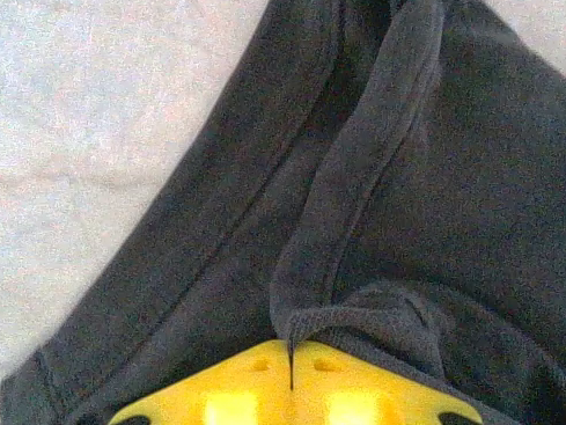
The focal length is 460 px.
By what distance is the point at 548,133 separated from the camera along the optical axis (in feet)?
0.37

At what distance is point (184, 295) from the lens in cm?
13.6

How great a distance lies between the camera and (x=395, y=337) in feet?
0.32

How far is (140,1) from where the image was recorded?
123 mm

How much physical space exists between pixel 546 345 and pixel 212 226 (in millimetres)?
95

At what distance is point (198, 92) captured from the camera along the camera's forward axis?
0.13m

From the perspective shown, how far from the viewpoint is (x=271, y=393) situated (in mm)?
70

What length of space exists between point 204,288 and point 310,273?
0.116ft

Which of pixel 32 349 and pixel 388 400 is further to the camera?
pixel 32 349

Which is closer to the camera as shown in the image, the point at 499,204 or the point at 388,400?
the point at 388,400

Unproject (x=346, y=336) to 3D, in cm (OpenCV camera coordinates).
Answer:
(1.3, 2.5, 9.4)

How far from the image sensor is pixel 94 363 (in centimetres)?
14.1

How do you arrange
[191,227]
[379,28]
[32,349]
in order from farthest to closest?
[32,349], [191,227], [379,28]

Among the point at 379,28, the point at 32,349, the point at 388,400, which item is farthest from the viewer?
the point at 32,349

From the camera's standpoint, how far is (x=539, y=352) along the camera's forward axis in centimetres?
11.7

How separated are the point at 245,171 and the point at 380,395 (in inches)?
2.91

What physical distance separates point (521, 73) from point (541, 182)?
28 mm

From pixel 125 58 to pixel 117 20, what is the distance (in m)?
0.01

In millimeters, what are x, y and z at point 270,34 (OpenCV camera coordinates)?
(-3, -48, 121)

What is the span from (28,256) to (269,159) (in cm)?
8.6

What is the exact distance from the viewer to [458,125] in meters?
0.11

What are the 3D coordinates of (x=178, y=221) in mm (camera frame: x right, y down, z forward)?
(-30, 3, 134)
